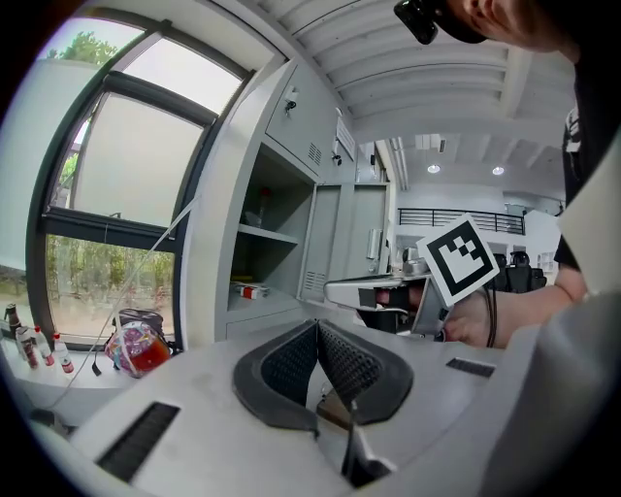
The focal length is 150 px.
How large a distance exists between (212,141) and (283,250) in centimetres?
88.0

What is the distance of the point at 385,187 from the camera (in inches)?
16.13

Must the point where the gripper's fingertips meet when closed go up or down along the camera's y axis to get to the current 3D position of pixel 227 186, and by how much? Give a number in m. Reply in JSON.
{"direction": "up", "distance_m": 0.197}

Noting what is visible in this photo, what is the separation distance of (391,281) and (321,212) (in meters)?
0.40

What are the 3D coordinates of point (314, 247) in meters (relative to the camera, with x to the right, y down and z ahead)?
(0.008, -0.003, 0.491)

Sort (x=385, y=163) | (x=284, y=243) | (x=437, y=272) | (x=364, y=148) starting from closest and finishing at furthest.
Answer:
(x=437, y=272), (x=284, y=243), (x=364, y=148), (x=385, y=163)

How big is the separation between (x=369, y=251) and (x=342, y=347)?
0.38 m

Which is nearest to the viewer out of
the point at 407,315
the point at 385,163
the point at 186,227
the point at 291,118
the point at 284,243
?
the point at 407,315

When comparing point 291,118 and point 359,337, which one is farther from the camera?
point 291,118

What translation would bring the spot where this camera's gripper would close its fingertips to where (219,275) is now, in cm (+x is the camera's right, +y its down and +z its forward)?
(-20.1, 0.4, 16.2)

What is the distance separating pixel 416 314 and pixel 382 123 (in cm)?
209.3

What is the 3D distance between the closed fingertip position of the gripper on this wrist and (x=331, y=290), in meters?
0.05

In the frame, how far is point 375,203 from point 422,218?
22.835ft

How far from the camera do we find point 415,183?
550.9 centimetres

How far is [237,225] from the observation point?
0.30m

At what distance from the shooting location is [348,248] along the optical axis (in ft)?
1.45

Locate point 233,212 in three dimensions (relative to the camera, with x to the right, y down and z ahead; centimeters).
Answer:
(-16.9, -7.6, 28.5)

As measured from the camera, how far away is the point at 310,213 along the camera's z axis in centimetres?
49.7

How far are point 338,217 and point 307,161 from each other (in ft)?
0.72

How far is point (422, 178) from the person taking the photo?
5.13 m

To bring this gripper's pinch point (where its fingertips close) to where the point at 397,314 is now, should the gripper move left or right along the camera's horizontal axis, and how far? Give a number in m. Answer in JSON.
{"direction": "right", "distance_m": 0.081}

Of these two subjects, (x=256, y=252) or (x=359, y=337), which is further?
(x=256, y=252)

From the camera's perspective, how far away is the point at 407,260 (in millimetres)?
169

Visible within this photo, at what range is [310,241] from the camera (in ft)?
1.64

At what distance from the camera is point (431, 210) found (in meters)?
5.19

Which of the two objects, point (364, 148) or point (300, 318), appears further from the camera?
point (364, 148)

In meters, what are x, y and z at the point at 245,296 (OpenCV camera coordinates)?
(-0.205, 0.148, 0.409)
